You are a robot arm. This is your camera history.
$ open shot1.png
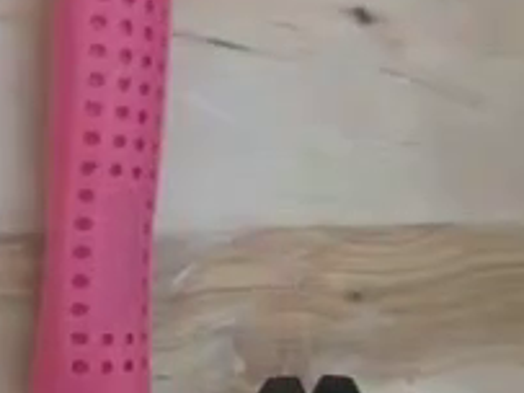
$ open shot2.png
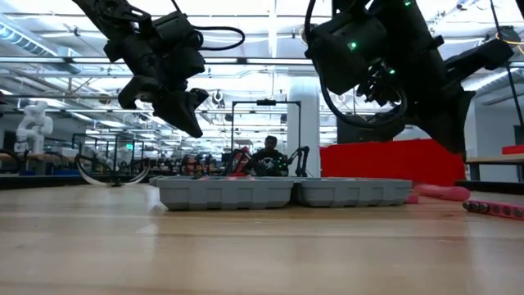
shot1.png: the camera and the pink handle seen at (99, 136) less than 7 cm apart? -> no
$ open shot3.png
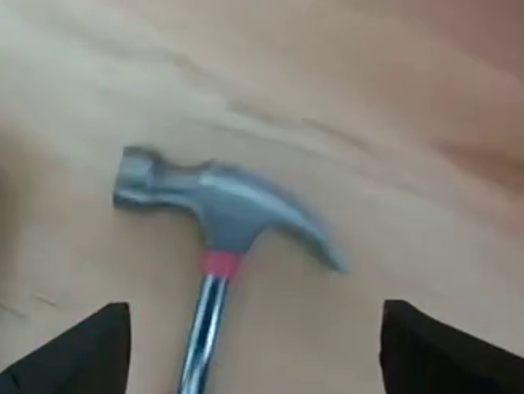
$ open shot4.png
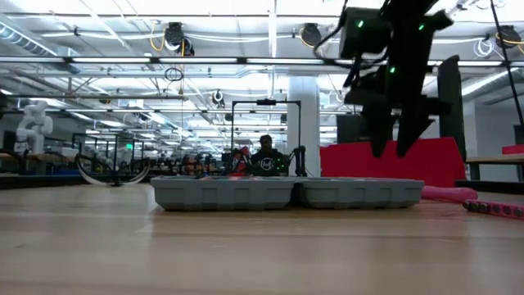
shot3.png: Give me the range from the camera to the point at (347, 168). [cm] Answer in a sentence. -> The z-distance from the camera to the point at (347, 168) is 17.5 cm.
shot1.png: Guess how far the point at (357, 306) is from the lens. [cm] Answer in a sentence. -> Relative to the camera, the point at (357, 306) sits at a depth of 19.9 cm.
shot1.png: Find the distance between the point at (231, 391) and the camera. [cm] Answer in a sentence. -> The camera is separated from the point at (231, 391) by 17.7 cm.
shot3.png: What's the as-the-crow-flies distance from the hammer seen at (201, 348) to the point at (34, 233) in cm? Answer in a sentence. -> The hammer seen at (201, 348) and the point at (34, 233) are 6.6 cm apart.
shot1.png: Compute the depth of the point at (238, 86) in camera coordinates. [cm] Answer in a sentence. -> The point at (238, 86) has a depth from the camera of 17.9 cm.
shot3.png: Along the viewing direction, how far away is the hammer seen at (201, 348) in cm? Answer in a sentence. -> The hammer seen at (201, 348) has a depth from the camera of 16.2 cm.
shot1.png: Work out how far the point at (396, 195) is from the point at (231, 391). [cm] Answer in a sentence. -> The point at (396, 195) and the point at (231, 391) are 6.4 cm apart.
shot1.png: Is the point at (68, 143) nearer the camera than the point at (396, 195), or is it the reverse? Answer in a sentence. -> In the comparison between the point at (68, 143) and the point at (396, 195), the closer to the camera is the point at (68, 143).
